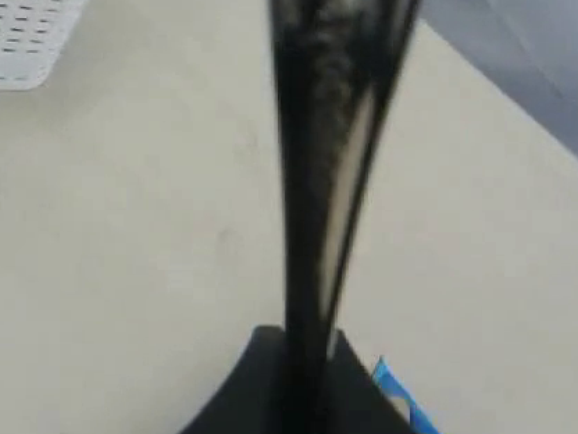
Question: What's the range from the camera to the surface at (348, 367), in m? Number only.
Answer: 0.100

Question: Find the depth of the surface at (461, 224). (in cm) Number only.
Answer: 45.2

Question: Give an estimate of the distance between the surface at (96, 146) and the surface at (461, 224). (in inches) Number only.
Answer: 9.4

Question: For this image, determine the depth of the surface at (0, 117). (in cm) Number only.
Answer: 32.8

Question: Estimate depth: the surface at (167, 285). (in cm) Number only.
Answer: 33.1

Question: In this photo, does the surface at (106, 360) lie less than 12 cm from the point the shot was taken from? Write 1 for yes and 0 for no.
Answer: 0

